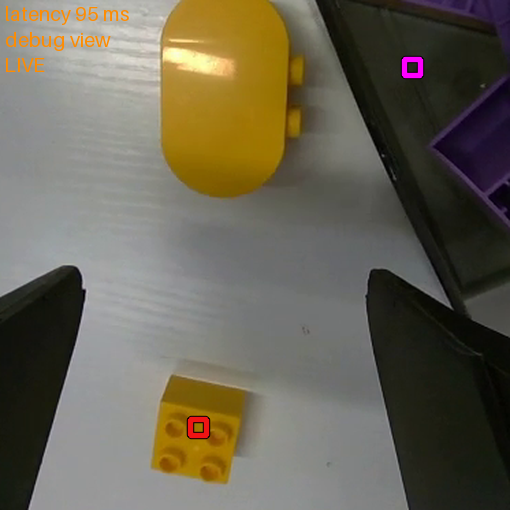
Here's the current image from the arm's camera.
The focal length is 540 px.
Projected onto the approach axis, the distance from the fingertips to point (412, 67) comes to 3 inches.
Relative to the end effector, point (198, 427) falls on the left.
